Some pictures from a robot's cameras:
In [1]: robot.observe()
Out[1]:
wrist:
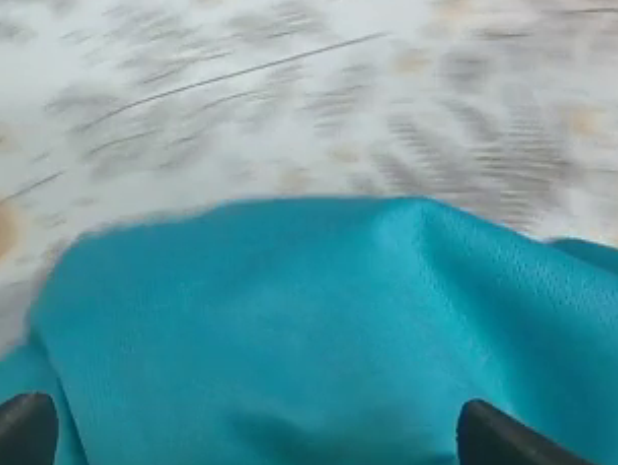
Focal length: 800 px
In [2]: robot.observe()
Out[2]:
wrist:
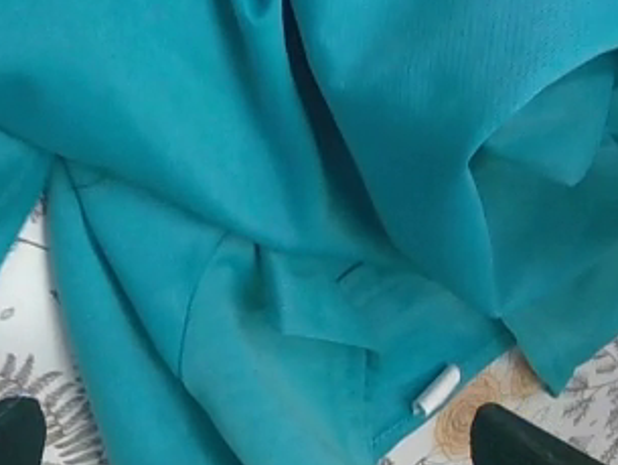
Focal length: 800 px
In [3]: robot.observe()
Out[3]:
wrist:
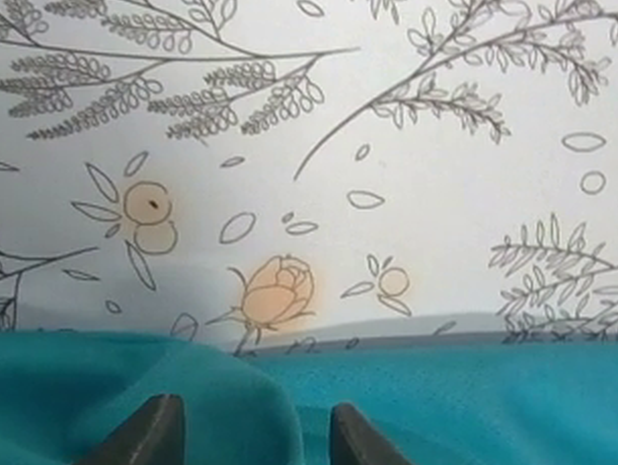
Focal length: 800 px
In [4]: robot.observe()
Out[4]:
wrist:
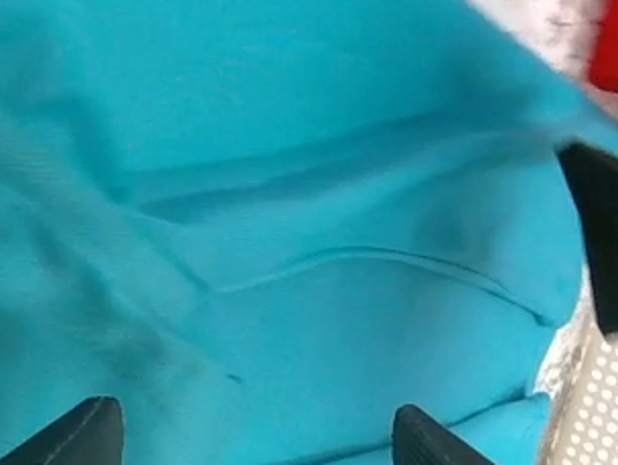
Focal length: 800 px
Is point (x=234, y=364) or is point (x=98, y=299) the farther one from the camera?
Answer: point (x=234, y=364)
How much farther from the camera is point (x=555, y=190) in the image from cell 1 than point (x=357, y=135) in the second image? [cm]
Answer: 23.2 centimeters
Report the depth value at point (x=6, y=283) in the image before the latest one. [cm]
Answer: 17.5 centimeters
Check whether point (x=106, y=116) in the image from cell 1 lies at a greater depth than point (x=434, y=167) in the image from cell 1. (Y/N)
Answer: N
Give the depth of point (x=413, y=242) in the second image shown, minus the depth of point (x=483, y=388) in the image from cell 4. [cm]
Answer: -19.3 centimeters
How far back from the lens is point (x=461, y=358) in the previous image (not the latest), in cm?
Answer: 20.4 centimeters
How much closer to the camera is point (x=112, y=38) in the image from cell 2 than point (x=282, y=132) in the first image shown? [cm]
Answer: 19.7 centimeters
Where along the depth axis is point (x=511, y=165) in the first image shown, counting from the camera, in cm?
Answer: 44.2 centimeters
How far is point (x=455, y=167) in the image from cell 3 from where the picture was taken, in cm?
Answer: 19.3 centimeters
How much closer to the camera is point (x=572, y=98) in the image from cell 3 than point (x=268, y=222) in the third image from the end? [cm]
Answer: 4.1 centimeters
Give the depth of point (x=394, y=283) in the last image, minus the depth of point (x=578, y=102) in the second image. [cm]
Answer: 8.6 centimeters
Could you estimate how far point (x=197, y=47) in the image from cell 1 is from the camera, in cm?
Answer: 37.8 centimeters
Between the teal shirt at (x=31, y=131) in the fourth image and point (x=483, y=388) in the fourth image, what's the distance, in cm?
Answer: 34.5 centimeters
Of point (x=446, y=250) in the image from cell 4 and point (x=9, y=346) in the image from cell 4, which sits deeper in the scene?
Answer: point (x=446, y=250) in the image from cell 4
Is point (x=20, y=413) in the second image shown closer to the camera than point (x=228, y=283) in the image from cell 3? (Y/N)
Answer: Y
